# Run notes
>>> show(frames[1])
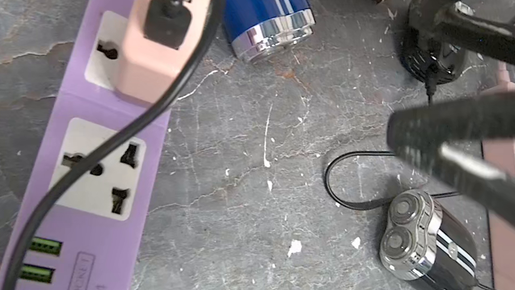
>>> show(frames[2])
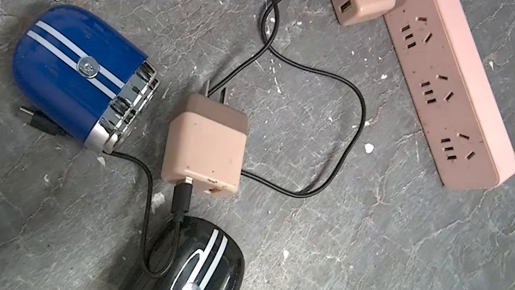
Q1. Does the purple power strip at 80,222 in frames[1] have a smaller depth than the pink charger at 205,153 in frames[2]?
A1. yes

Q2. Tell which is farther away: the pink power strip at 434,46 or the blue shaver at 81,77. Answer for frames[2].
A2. pink power strip

